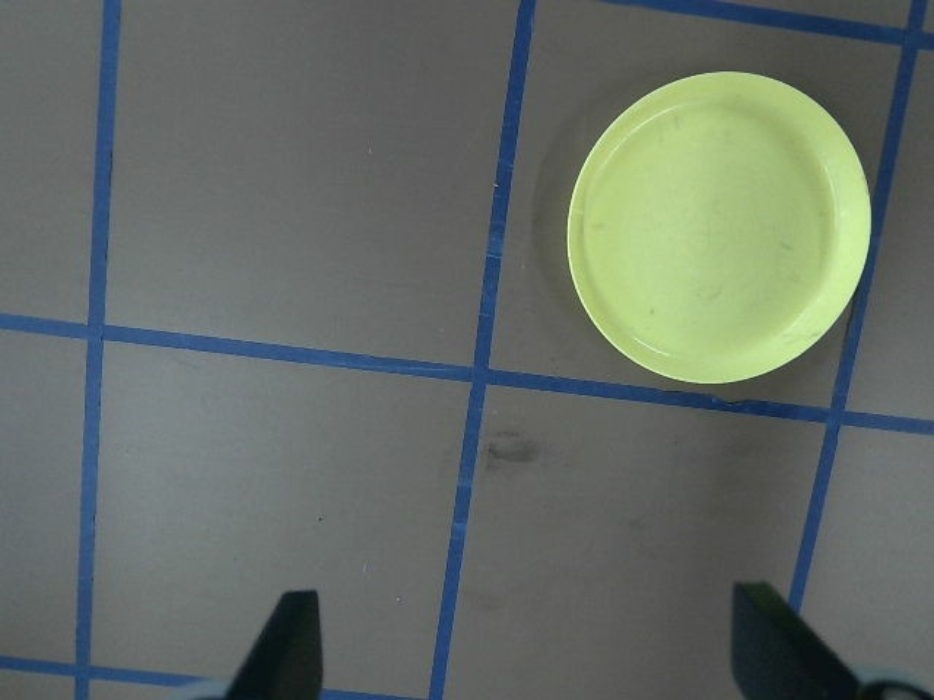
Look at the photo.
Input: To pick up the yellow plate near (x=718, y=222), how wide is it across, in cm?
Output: 19
